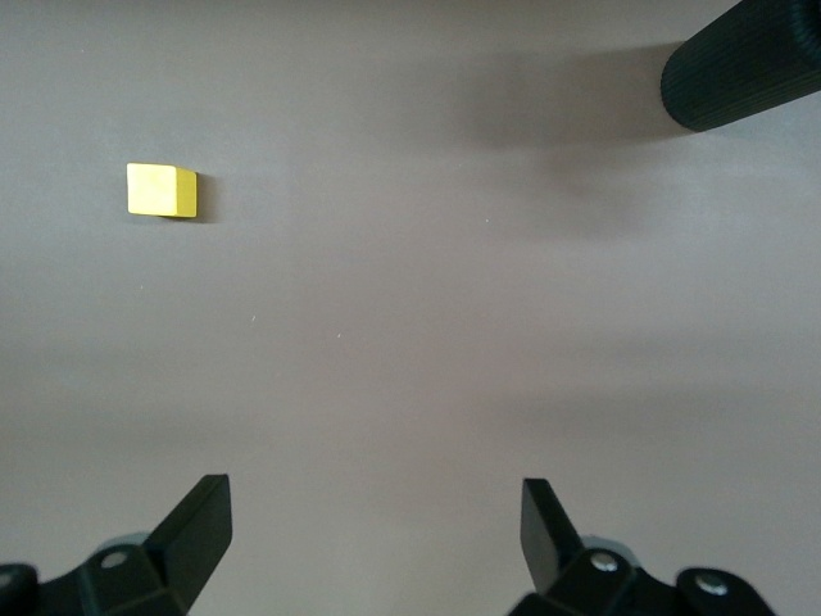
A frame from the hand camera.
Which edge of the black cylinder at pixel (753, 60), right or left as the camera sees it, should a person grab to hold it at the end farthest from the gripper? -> right
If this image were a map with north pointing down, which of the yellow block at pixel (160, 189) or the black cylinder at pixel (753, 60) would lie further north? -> the yellow block
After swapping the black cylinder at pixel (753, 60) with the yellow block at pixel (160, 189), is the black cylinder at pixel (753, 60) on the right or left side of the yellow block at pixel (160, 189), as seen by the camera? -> left
